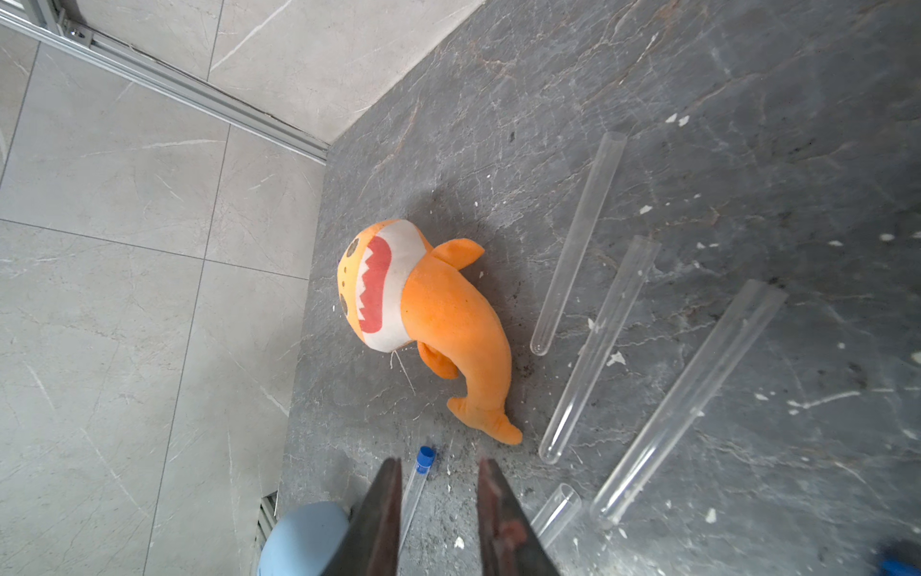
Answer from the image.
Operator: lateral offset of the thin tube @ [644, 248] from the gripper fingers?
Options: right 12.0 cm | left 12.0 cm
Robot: right 12.0 cm
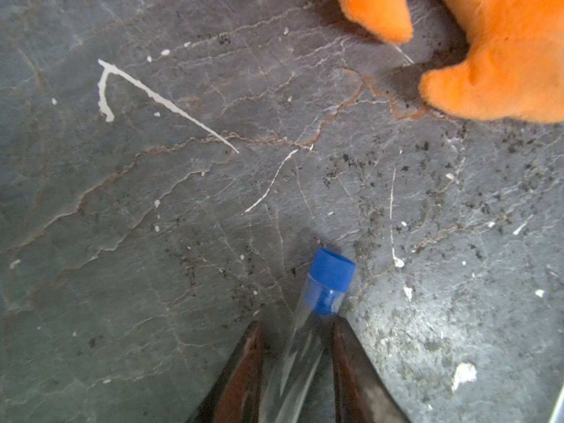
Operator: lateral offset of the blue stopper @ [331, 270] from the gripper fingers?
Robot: right 1.3 cm
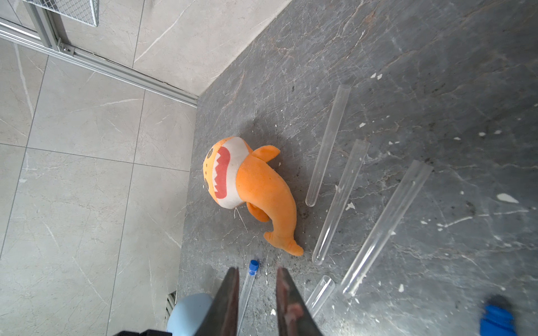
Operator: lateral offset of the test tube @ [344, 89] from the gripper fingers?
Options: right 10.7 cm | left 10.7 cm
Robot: right 10.7 cm
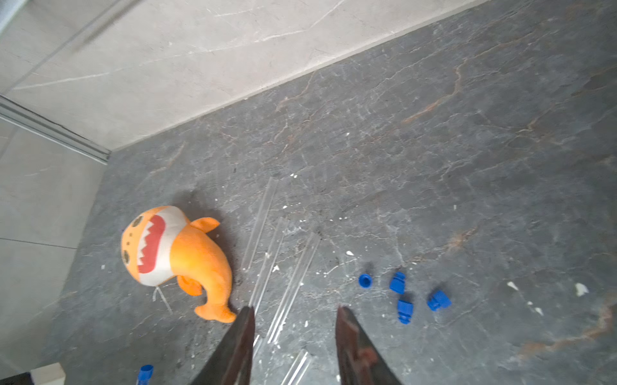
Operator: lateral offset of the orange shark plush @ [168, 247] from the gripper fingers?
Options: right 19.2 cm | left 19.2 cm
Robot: left 19.2 cm
